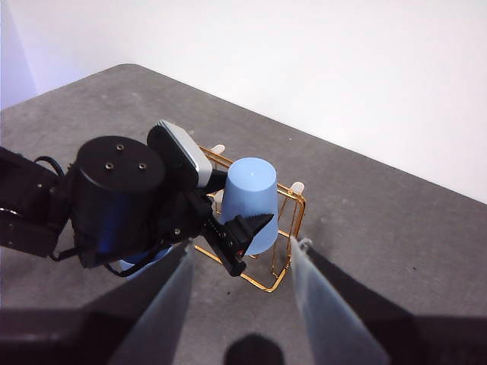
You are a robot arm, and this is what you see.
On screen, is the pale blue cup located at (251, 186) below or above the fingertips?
The pale blue cup located at (251, 186) appears above the fingertips in the picture.

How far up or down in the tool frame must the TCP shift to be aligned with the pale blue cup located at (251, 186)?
In gripper coordinates, the vertical correction needed to align with the pale blue cup located at (251, 186) is 53 mm down.

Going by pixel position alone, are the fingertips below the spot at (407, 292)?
No.

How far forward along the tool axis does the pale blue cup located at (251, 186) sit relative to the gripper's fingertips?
The pale blue cup located at (251, 186) lies ahead of the gripper tips, along the gripper axis, by 195 mm.

